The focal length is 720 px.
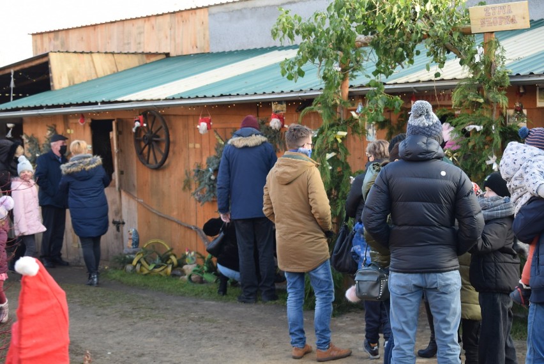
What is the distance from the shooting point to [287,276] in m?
6.03

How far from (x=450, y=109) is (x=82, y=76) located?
326 inches

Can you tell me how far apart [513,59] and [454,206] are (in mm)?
2881

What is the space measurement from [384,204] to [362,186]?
0.88 meters

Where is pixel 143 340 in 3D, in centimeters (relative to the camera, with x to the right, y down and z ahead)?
(-122, 150, 678)

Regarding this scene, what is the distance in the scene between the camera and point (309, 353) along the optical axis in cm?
614

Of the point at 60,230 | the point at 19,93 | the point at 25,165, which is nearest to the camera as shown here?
the point at 25,165

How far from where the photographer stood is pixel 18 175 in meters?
9.19

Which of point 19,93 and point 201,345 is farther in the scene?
point 19,93

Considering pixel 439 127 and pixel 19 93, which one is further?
pixel 19 93

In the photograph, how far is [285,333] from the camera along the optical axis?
269 inches

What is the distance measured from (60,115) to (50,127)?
1.11 feet

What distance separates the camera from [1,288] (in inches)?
277

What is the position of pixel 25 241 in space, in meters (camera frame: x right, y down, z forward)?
(-3.18, 0.77, 9.23)

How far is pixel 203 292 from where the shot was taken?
8766 millimetres

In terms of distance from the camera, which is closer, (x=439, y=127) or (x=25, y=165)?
(x=439, y=127)

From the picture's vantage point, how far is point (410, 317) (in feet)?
14.6

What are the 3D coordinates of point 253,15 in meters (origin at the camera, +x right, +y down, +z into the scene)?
(-0.33, -2.92, 12.59)

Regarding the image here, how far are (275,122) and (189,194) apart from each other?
225 centimetres

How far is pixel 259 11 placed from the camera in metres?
12.5

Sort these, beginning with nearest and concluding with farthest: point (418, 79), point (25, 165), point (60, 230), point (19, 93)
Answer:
point (418, 79) < point (25, 165) < point (60, 230) < point (19, 93)

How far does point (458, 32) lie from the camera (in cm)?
638

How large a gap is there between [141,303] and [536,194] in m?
5.35
